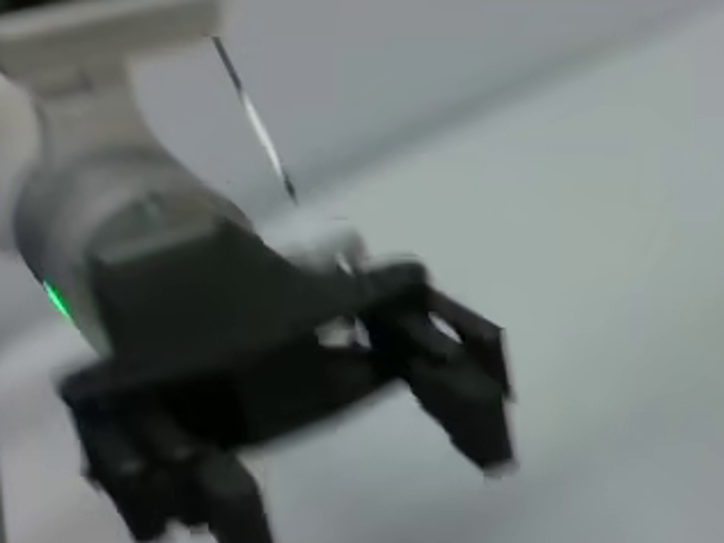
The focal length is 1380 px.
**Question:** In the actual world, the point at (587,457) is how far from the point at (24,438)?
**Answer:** 13.2 in

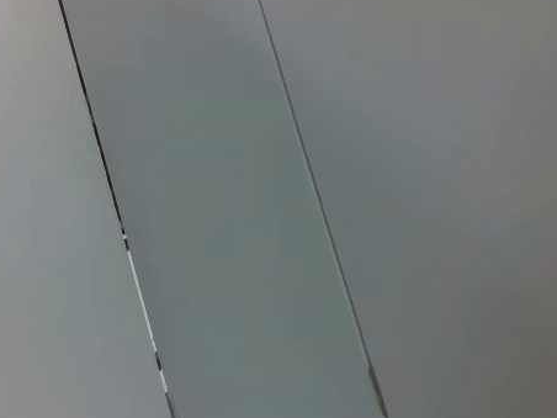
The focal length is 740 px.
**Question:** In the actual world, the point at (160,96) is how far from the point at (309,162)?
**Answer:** 10.6 in

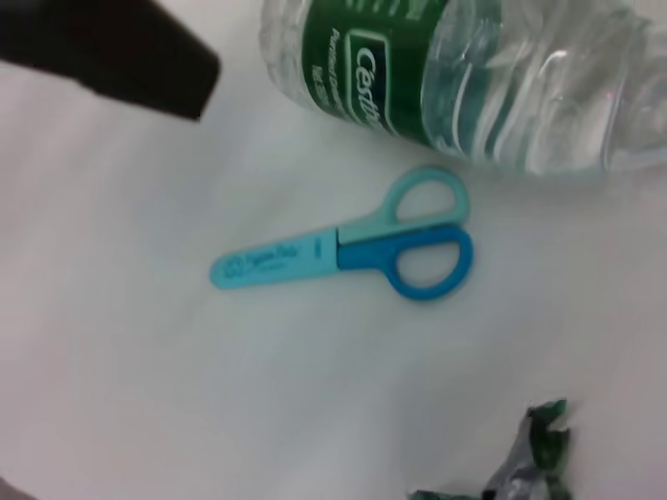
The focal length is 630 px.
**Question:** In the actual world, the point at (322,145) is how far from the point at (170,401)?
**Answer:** 5.2 in

